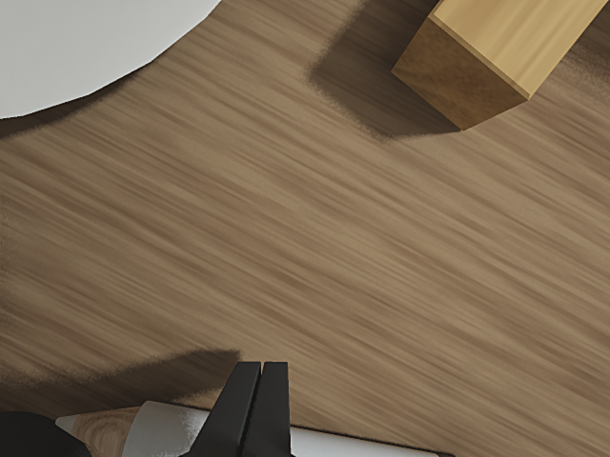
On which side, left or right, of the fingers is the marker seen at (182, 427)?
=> Left.
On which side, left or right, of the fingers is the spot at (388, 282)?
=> Right.
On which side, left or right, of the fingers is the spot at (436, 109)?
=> Right.
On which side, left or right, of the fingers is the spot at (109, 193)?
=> Left.
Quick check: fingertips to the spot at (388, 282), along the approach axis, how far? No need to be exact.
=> ~0.02 meters.
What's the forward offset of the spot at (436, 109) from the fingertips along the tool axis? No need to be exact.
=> ~0.02 meters.
